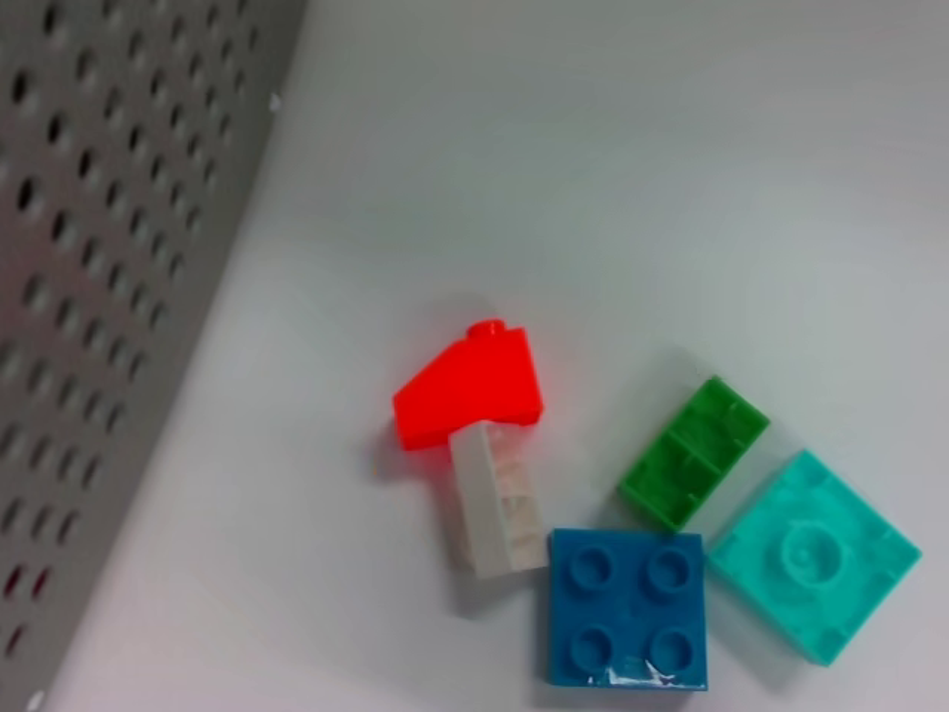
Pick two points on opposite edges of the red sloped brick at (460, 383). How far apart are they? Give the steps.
Real size ≈ 3.1 cm
Opposite edges: (394, 399), (534, 367)
Apparent size = √((534 − 394)² + (399 − 367)²) = 144 px
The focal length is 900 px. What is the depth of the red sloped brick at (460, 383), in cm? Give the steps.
Distance from the camera = focal length × real size / apparent size = 900 × 3.1 / 144 = 19.4 cm
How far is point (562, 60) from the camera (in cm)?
22.5
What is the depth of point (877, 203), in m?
0.216
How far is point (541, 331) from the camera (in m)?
0.208
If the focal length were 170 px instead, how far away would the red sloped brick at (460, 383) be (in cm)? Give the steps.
Distance from the camera = focal length × real size / apparent size = 170 × 3.1 / 144 = 3.7 cm
